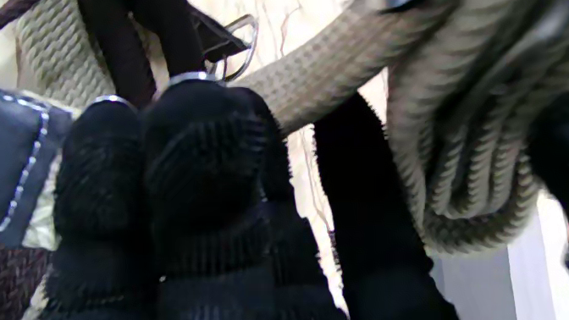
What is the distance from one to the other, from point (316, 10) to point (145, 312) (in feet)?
1.19

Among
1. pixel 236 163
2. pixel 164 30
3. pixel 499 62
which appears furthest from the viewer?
pixel 164 30

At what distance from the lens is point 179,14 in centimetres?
20.6

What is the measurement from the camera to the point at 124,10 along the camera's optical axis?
0.21 m

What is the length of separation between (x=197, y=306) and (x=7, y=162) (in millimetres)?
62

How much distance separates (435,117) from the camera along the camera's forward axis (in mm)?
96

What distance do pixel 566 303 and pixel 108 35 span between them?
1.217 ft

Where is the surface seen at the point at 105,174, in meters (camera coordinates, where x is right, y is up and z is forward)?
(-0.029, -0.002, 0.078)

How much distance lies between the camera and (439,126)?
9.7cm

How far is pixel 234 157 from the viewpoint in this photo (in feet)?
0.22

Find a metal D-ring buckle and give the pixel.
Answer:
[236, 47]

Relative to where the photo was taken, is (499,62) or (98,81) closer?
(499,62)

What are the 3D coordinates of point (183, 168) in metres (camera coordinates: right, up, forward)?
(-0.014, -0.001, 0.066)

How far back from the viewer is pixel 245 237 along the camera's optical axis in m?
0.07

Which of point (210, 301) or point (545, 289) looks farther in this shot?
point (545, 289)

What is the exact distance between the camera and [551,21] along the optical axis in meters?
0.08

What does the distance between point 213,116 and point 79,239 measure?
3.4cm

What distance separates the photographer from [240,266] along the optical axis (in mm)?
71
